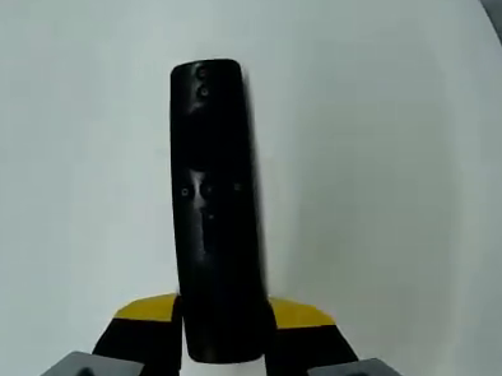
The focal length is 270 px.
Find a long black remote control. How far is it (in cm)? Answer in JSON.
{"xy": [214, 207], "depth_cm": 11.2}
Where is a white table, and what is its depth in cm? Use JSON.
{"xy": [379, 129], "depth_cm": 13.8}
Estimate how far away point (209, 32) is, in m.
0.16
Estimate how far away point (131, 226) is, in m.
0.14
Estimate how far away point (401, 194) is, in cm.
13.0
